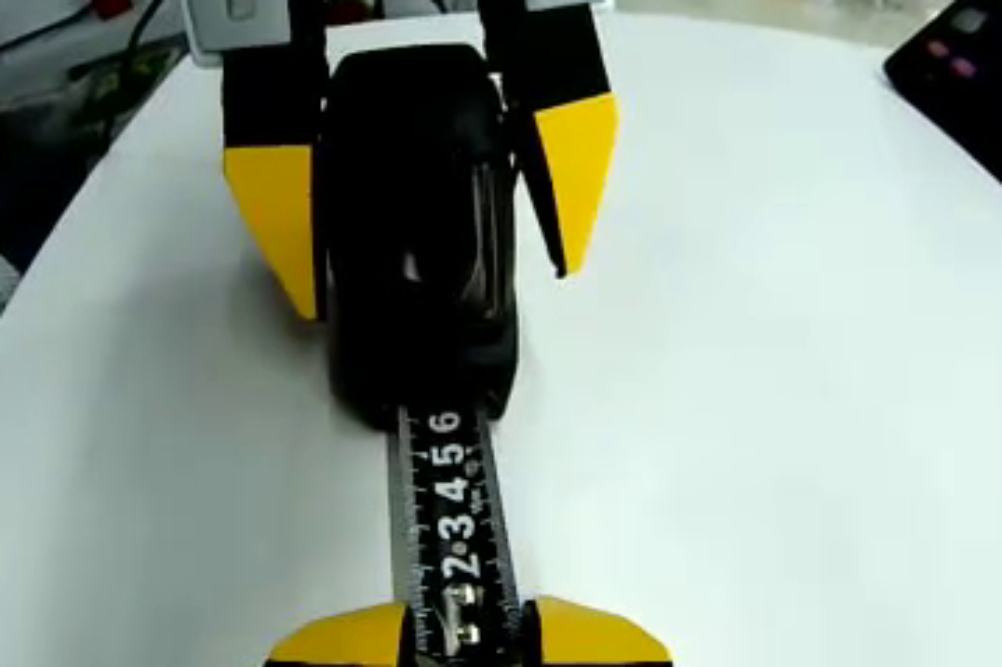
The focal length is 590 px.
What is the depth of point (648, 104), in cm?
30.1
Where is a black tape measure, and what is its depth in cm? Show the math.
Pixel: (459, 556)
Edges: (407, 545), (503, 528)
Apparent size = √((503 - 407)² + (545 - 528)²) = 97 px
Real size ≈ 2.2 cm
Depth = focal length × real size / apparent size = 590 × 2.2 / 97 = 13.4 cm
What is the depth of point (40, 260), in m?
0.240
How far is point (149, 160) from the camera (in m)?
0.300
